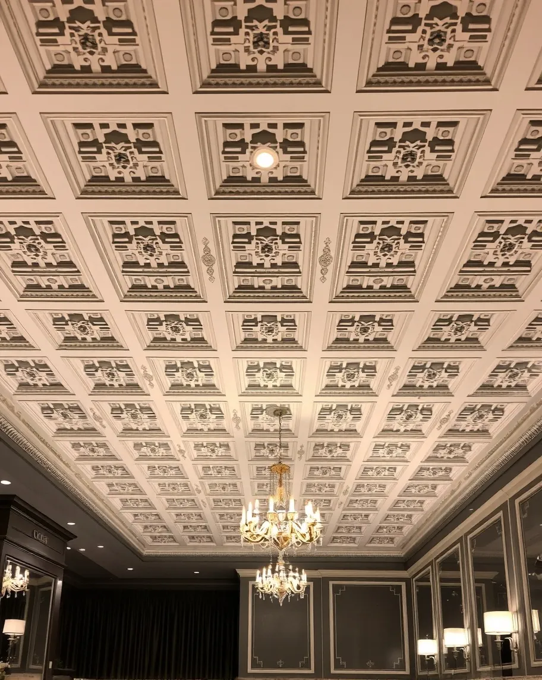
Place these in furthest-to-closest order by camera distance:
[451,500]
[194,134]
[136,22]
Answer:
[451,500] → [194,134] → [136,22]

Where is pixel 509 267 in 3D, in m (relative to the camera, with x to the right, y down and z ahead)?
(1.49, -0.45, 4.41)

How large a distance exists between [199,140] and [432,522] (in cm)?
790

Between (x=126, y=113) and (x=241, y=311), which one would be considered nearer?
(x=126, y=113)

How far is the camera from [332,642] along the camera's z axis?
472 inches

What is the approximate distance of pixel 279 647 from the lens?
39.3ft

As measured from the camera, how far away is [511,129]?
3.30 meters

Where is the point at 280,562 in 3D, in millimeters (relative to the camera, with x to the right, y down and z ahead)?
(101, 2292, 7242)

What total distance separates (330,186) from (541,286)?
177 centimetres

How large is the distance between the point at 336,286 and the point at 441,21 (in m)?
2.08

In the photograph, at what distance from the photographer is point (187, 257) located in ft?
14.1

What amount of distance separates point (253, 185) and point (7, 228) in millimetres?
1489

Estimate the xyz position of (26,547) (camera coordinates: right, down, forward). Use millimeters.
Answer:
(-2942, 2499, 8461)

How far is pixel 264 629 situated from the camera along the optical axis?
1210 cm

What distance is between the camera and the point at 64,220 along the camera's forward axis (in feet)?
13.1

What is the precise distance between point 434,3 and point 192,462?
6015 millimetres

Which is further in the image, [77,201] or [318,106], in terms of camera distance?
[77,201]

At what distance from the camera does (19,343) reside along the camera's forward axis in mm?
5414

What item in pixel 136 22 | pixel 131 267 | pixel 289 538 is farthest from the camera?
pixel 289 538

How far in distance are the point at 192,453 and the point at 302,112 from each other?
5.08m

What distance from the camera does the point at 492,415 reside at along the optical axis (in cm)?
666

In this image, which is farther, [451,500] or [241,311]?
[451,500]

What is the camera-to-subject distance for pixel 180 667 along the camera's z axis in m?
13.8
